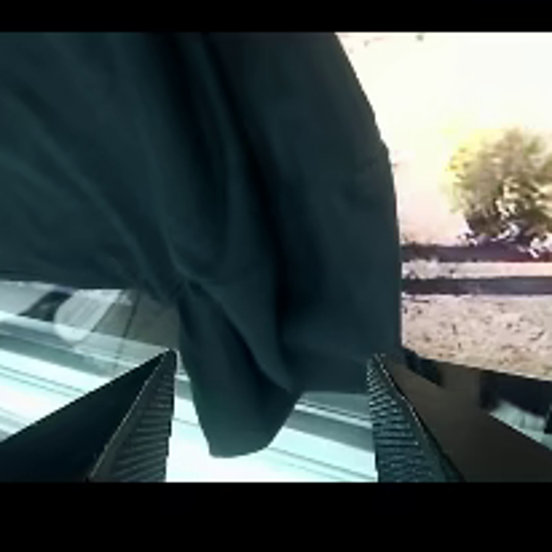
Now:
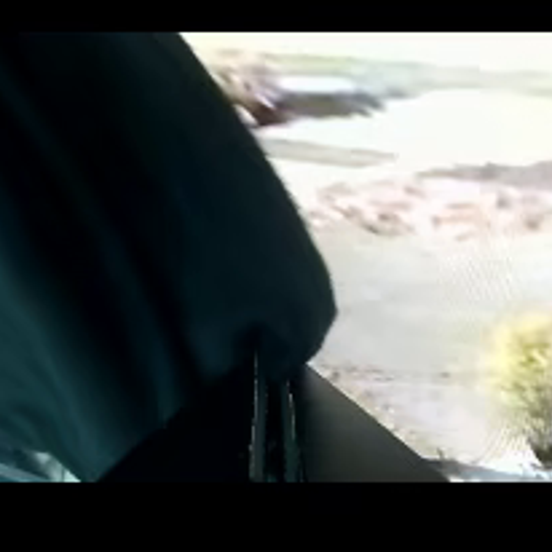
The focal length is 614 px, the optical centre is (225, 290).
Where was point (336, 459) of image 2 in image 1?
on the gripper
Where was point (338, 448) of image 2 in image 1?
on the gripper
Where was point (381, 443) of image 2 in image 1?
on the gripper
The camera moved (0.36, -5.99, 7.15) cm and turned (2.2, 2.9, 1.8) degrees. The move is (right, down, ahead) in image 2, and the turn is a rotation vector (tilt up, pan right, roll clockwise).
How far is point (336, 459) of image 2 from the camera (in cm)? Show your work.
Same point in image 1: it moves with the camera, so can't triangulate
Depth ~ 11.1 cm
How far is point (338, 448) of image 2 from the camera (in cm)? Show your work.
Same point in image 1: it moves with the camera, so can't triangulate
Depth ~ 11.5 cm
